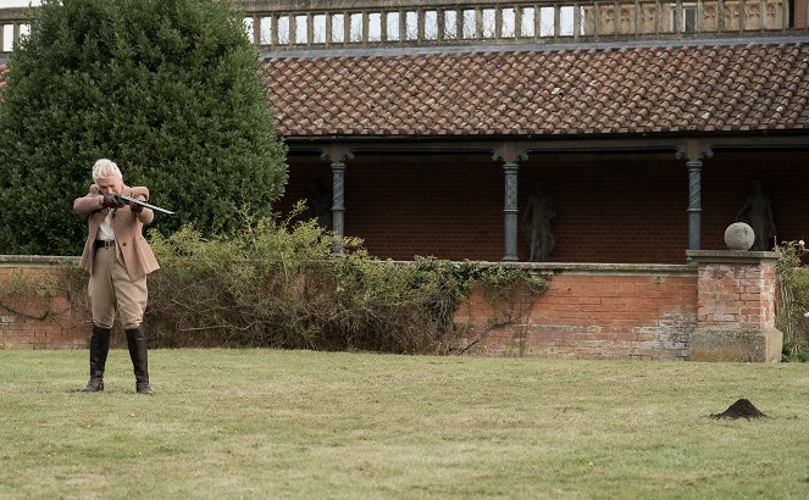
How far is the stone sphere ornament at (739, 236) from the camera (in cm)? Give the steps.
Edge pixels: (723, 236), (755, 236)
Real size ≈ 31.4 cm
Size in the image = 755 - 723 = 32 px
Focal length ≈ 1690 px
Distance from the camera = focal length × real size / size in the image = 1690 × 31.4 / 32 = 1658.3 cm
